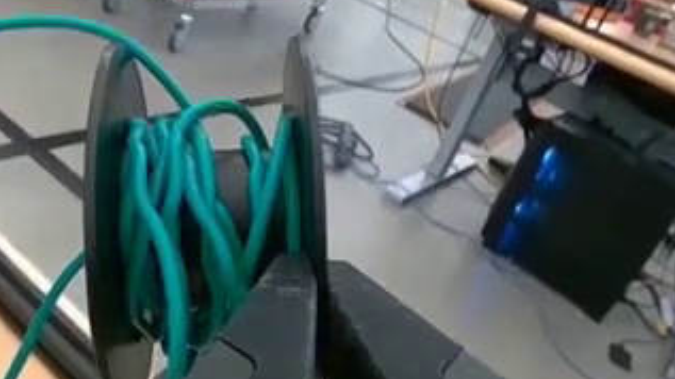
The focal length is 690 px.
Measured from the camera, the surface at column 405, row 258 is 215 centimeters away.
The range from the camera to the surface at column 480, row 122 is 293 centimeters.
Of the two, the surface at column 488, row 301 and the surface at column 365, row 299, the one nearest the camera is the surface at column 365, row 299.
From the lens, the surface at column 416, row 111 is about 335 centimeters away.
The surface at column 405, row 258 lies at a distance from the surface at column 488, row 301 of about 27 centimeters.
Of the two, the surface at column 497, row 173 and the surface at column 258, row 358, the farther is the surface at column 497, row 173.
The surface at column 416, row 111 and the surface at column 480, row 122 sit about 48 centimeters from each other.
